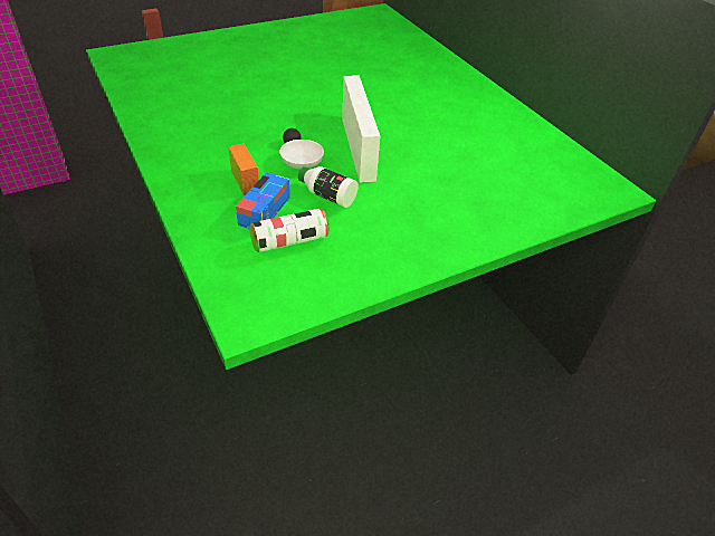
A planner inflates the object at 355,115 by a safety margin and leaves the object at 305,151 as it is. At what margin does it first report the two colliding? 0.065 m
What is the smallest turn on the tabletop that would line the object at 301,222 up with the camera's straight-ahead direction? 65°
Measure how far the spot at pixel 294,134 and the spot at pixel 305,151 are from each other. 0.043 m
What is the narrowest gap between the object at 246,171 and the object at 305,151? 0.067 m
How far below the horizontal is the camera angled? 45°
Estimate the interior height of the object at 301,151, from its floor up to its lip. 0.025 m
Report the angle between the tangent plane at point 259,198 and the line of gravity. 90°
